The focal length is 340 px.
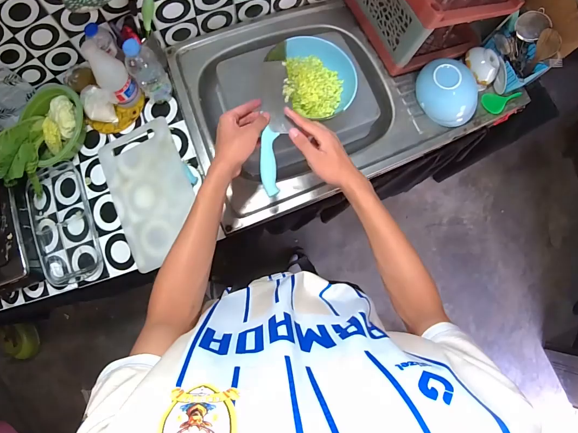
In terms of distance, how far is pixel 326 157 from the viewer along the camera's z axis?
20.78 inches

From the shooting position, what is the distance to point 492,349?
1640mm

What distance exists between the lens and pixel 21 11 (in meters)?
0.404

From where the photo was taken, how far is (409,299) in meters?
0.472

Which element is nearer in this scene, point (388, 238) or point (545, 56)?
point (388, 238)

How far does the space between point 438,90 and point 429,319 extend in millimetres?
599

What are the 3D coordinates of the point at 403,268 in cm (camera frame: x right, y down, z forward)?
(17.4, 8.4, 48.8)

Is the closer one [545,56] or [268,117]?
[268,117]

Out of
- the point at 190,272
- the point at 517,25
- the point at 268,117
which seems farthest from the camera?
the point at 517,25

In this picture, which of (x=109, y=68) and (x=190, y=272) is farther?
(x=109, y=68)

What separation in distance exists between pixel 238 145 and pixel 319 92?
265 millimetres

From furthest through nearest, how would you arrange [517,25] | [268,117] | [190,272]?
1. [517,25]
2. [268,117]
3. [190,272]

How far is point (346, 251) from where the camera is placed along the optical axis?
1.692 meters

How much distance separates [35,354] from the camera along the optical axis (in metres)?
1.277

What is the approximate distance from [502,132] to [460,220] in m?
0.763

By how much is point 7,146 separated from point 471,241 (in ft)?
6.594

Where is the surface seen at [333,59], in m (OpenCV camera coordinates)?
(0.105, -0.357, 0.702)

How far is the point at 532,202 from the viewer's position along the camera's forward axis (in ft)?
5.752

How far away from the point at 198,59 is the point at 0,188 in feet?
2.029

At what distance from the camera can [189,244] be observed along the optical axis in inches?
18.35

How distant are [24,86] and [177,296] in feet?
2.272

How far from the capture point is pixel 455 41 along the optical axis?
82.7cm

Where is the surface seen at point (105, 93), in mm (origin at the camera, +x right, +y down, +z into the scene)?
(-403, -258, 612)
